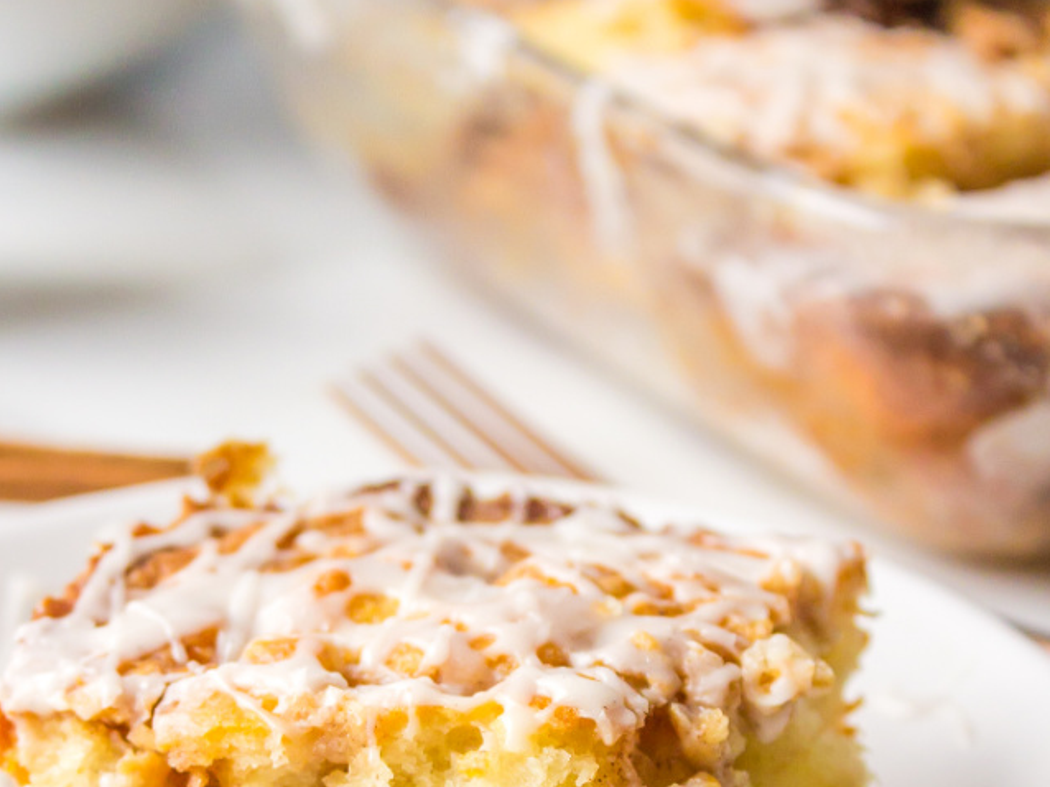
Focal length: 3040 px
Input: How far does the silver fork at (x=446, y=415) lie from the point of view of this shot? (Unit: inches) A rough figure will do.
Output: 15 in.
